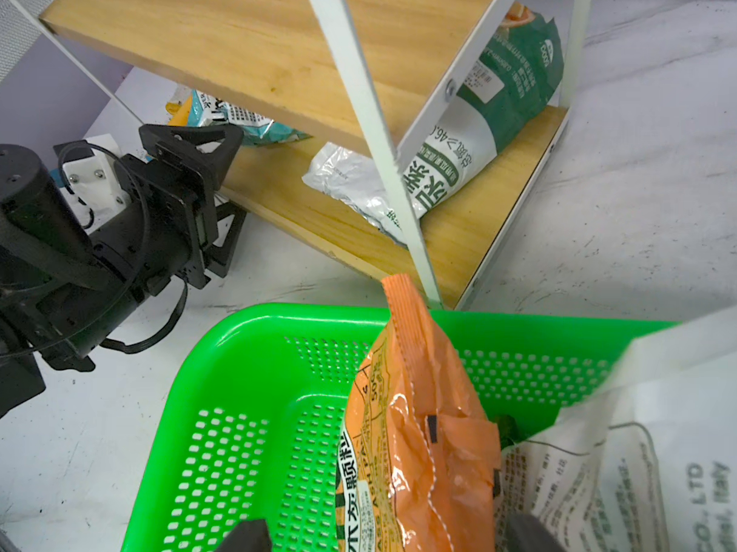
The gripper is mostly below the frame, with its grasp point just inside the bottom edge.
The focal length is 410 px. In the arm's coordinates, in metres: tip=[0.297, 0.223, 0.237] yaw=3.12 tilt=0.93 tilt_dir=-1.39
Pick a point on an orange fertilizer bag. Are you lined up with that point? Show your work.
Orange fertilizer bag: at (418, 462)
Where the gripper would land if it went straight down: (427, 530)
Error right in the image ≈ -0.002 m
Error up in the image ≈ 0.022 m
Image right, in the arm's axes = (cos(yaw), sin(yaw)) = (cos(3.12), sin(3.12)) = (-1.000, 0.022)
Image up, in the arm's axes = (-sin(yaw), cos(yaw)) = (-0.022, -1.000)
Move = error right × image right + error up × image up = -0.002 × (-1.000, 0.022) + 0.022 × (-0.022, -1.000) = (0.002, -0.022) m
Target = tip + move = (0.297, 0.223) + (0.002, -0.022) = (0.299, 0.201) m
Length of the move = √(0.002² + (-0.022)²) = 0.022 m
Lined up (within 0.02 m)? 0.022 ≥ 0.02, so no
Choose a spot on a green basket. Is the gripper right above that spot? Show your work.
Green basket: at (252, 414)
Where the gripper would land if it went straight down: (427, 530)
Error right in the image ≈ -0.154 m
Error up in the image ≈ 0.069 m
Image right, in the arm's axes = (cos(yaw), sin(yaw)) = (cos(3.12), sin(3.12)) = (-1.000, 0.022)
Image up, in the arm's axes = (-sin(yaw), cos(yaw)) = (-0.022, -1.000)
Move = error right × image right + error up × image up = -0.154 × (-1.000, 0.022) + 0.069 × (-0.022, -1.000) = (0.152, -0.072) m
Target = tip + move = (0.297, 0.223) + (0.152, -0.072) = (0.449, 0.151) m
Length of the move = √(0.152² + (-0.072)²) = 0.168 m
Lined up (within 0.02 m)? 0.168 ≥ 0.02, so no
